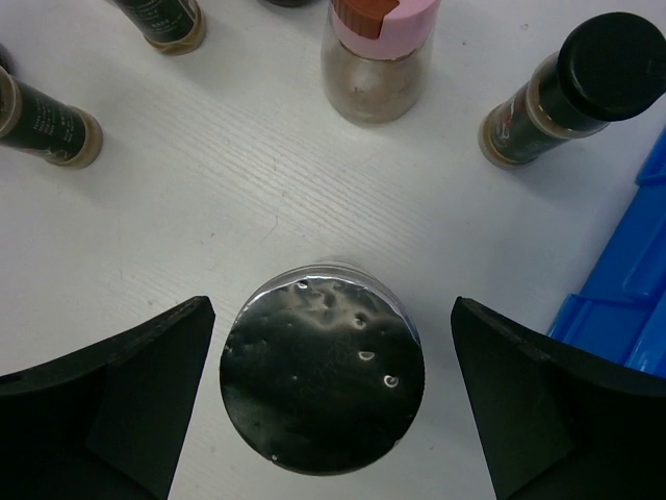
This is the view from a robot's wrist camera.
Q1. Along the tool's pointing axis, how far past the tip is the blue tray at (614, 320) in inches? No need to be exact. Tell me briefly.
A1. About 1 in, forward only.

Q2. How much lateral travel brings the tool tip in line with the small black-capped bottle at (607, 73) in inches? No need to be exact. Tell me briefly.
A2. 4 in to the right, roughly.

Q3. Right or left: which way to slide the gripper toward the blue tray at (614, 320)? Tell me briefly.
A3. From what I can see, right.

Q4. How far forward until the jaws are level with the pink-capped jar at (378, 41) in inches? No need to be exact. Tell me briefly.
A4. I'd say 4 in.

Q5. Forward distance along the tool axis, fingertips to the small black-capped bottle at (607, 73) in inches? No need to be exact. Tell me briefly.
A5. Still 3 in.

